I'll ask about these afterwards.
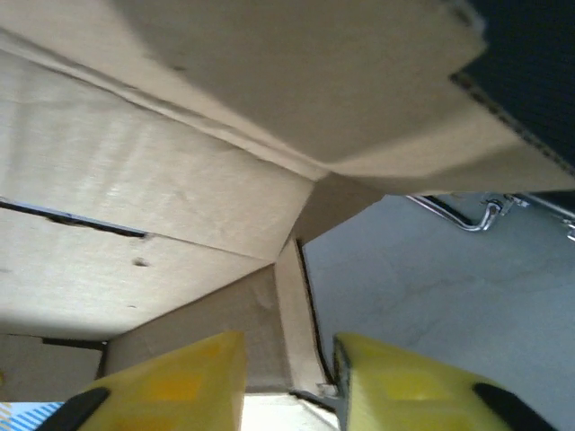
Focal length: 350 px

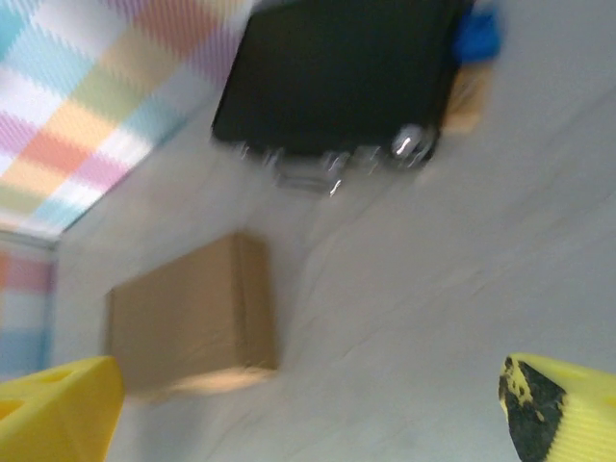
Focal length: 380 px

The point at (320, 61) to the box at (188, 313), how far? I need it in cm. 32.4
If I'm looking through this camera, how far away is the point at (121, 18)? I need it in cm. 50.3
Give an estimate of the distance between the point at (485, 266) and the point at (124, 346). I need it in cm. 45.6
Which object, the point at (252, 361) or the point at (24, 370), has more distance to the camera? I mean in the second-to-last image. point at (24, 370)
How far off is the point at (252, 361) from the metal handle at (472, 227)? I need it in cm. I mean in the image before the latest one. 20.9
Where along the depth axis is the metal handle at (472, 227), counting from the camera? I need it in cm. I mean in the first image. 27.1
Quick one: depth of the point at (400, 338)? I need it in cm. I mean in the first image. 30.4
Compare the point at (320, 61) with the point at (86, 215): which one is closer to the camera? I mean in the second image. point at (320, 61)
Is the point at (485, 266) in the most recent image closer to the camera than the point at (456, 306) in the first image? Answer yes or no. no
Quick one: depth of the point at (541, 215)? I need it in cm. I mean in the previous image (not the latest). 25.0
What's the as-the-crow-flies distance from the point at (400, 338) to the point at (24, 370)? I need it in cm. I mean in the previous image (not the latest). 31.0
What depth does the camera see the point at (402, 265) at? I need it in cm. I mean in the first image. 30.6
